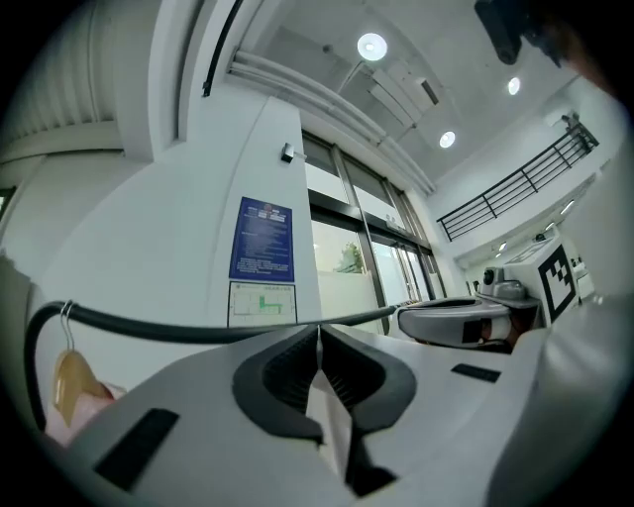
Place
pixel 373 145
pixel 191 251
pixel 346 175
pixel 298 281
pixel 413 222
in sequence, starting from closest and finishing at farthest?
pixel 191 251 < pixel 298 281 < pixel 346 175 < pixel 373 145 < pixel 413 222

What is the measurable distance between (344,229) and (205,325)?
156.8 centimetres

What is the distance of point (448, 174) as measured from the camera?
3.68 metres

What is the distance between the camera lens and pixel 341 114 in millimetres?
2274

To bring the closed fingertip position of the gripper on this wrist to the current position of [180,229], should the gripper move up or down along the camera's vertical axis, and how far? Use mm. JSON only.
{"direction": "up", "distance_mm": 158}

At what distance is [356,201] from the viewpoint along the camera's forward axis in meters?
1.93

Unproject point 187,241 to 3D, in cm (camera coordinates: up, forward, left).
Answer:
(5.1, 51.8, 54.8)

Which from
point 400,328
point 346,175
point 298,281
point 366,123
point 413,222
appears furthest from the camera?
point 413,222

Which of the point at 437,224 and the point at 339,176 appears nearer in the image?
the point at 339,176

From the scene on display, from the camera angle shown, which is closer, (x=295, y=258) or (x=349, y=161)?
(x=295, y=258)

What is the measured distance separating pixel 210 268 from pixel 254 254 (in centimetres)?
19.6

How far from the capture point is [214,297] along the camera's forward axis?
498 mm

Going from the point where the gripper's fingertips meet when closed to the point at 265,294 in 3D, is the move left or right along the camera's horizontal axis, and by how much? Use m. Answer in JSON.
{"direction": "left", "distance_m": 0.226}

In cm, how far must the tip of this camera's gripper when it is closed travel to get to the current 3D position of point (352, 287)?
129.0

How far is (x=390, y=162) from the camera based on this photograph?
320.9 centimetres

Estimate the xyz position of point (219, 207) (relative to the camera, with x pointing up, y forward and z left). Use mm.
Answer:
(228, 652, 485)

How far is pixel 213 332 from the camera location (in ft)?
0.51

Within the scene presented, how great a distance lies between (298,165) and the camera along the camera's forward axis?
1.13m

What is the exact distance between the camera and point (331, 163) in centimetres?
243.3

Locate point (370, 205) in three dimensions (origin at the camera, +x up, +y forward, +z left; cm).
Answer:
(85.9, 253.5, -96.9)

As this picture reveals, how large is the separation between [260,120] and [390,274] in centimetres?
234.7

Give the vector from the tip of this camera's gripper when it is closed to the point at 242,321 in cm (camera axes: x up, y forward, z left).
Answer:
(-21.2, 40.6, 29.8)

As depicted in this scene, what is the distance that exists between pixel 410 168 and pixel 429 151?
3.764 ft

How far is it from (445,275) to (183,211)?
4.55 metres

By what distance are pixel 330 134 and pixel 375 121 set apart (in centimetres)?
146.5

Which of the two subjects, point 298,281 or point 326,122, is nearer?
point 298,281

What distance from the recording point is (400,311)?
13.0 centimetres
